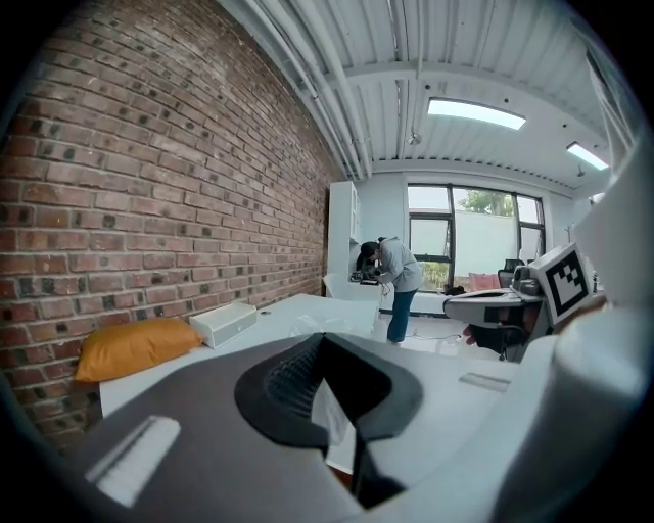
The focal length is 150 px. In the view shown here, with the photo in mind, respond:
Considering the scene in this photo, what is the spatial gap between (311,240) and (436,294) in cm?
263.6

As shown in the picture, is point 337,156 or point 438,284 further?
point 438,284

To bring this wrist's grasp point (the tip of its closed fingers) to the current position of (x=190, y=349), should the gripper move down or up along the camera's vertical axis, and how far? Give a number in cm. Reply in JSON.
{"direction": "down", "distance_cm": 24.0}

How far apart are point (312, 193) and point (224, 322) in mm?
1313

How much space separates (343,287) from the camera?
1475 mm

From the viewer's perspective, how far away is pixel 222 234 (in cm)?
61.0

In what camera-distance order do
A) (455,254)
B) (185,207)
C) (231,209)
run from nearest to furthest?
(185,207) < (231,209) < (455,254)

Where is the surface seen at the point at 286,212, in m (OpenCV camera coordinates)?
(-0.258, -0.340, 1.066)

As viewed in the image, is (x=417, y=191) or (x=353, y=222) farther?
(x=417, y=191)

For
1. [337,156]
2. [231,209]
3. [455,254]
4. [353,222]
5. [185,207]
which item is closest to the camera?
[185,207]

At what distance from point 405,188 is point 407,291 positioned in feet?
6.860

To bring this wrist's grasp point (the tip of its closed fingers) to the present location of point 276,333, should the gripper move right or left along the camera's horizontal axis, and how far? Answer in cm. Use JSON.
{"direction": "left", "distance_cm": 19.5}

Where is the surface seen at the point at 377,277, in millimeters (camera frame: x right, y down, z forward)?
(627, 197, 1694)

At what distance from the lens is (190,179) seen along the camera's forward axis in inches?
17.30

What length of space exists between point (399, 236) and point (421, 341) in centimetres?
178.0

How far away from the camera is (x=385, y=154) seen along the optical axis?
2398 mm

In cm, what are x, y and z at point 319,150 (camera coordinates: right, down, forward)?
(-3.5, -122.8, 151.3)

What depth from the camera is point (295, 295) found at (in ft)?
3.851

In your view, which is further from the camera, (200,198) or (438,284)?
(438,284)

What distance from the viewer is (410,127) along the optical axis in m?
1.567

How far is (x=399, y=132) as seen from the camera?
177.3cm

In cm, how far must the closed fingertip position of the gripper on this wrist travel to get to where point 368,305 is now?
95.7

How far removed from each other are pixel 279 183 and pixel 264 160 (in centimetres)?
18.5

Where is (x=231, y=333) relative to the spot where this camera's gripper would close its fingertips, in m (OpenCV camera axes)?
(-0.336, 0.212, 0.369)

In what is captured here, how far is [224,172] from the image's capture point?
22.56 inches

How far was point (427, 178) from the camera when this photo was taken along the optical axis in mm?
2456

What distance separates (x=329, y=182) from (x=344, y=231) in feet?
2.427
